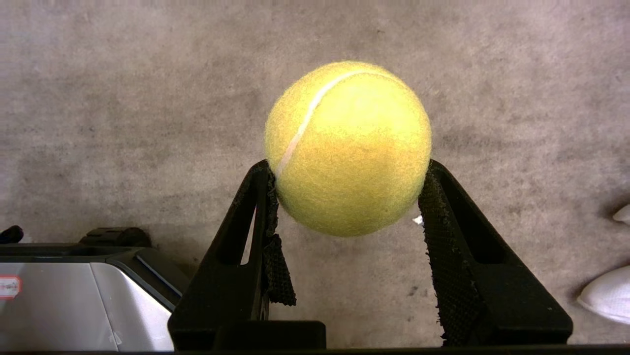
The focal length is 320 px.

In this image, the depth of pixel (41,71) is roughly 56.1 cm.
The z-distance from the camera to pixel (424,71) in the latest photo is 55.6 cm.
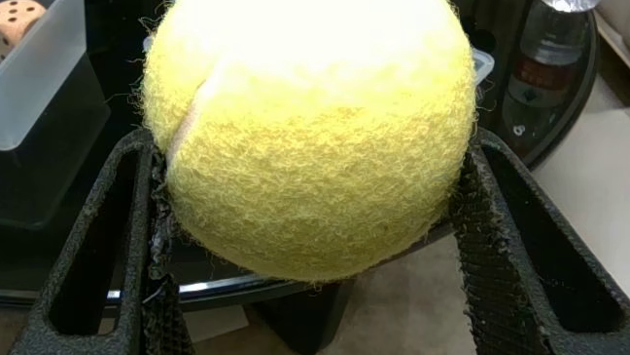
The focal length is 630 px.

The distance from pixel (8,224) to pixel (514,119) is 40.3 cm.
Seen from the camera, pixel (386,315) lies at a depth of 86.2 cm.
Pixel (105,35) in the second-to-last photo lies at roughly 56.0 cm from the camera.
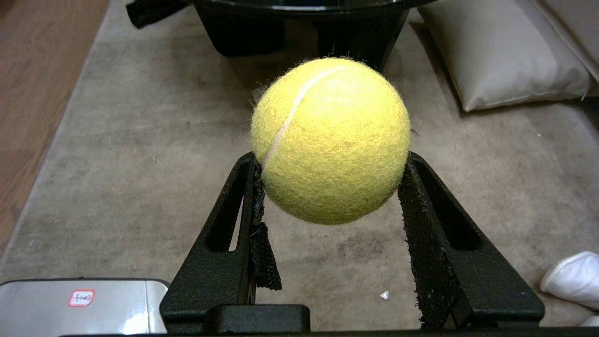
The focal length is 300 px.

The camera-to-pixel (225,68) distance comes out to 101.8 cm.
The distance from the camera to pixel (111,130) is 89.0 cm.
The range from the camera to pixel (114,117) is 91.5 cm.
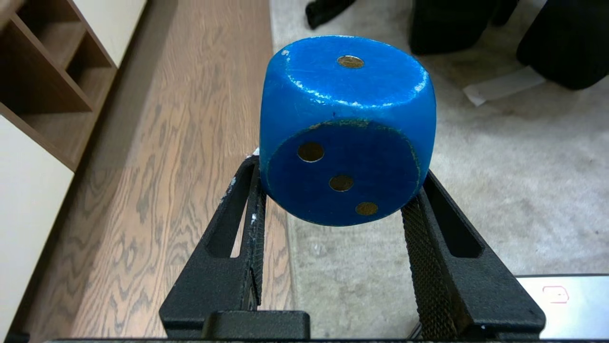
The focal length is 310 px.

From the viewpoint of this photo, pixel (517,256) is 69.8 cm away.
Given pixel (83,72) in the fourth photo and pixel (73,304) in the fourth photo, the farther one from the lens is pixel (83,72) in the fourth photo.
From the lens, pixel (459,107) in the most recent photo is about 93.1 cm away.
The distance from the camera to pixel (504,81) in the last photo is 97.4 cm.
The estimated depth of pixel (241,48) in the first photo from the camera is 55.9 cm.
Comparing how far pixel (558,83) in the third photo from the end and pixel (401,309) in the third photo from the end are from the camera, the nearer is pixel (558,83) in the third photo from the end.
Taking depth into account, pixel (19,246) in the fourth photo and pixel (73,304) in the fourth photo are 19.0 cm apart.
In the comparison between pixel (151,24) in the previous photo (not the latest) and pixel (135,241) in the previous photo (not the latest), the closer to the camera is pixel (135,241) in the previous photo (not the latest).
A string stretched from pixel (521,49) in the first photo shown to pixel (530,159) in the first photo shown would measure 19.1 cm.
